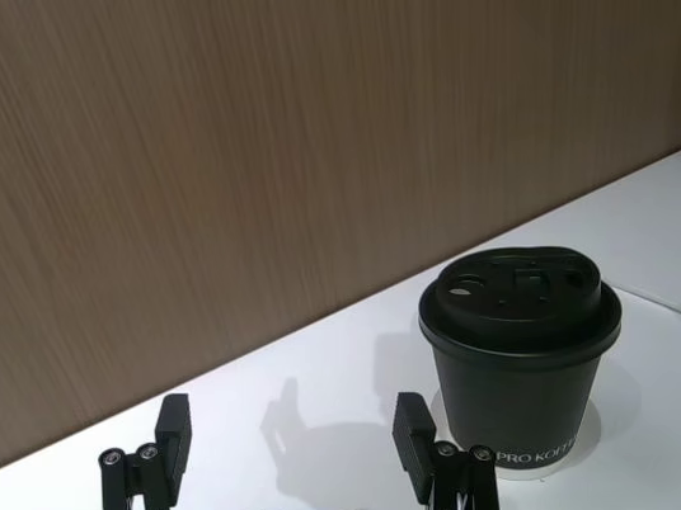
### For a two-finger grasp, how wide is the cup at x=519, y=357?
Roughly 8.1 centimetres.

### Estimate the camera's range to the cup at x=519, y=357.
Depth: 20.4 centimetres.

